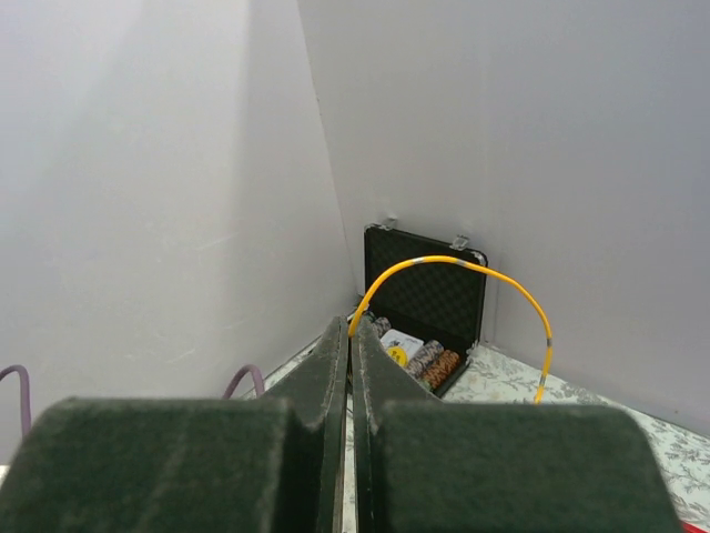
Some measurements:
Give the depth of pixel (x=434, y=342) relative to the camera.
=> 90.9 cm
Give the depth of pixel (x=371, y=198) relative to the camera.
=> 98.2 cm
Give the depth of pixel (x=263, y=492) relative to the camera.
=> 3.2 cm
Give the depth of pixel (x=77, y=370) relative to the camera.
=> 71.6 cm
